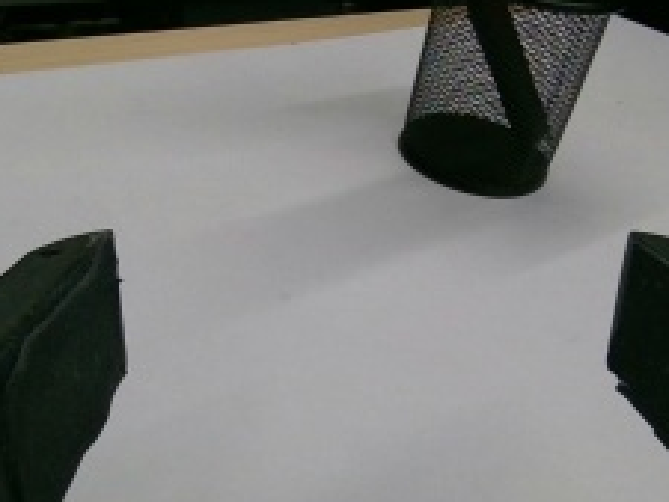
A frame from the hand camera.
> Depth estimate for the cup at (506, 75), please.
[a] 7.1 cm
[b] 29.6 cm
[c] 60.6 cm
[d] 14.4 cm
b
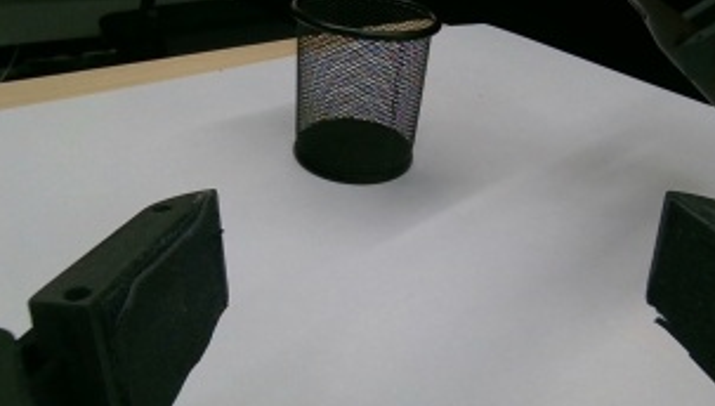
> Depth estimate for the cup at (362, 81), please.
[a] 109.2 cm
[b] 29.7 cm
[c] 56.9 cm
b
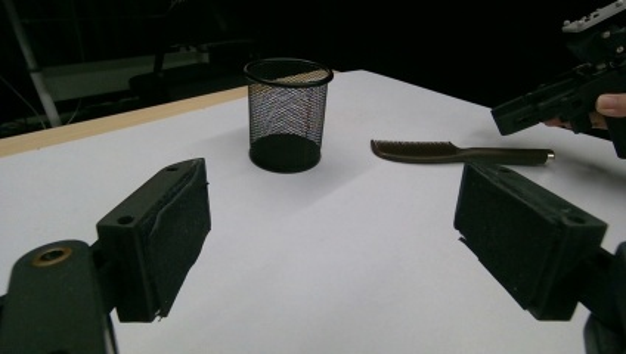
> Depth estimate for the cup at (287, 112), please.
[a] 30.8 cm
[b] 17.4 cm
a
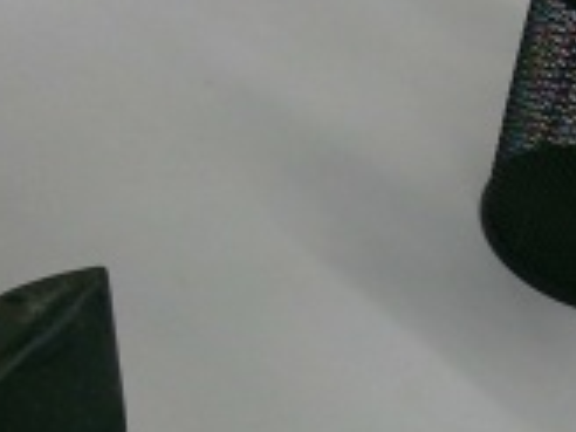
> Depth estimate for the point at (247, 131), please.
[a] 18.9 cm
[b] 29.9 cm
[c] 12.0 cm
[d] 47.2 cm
b
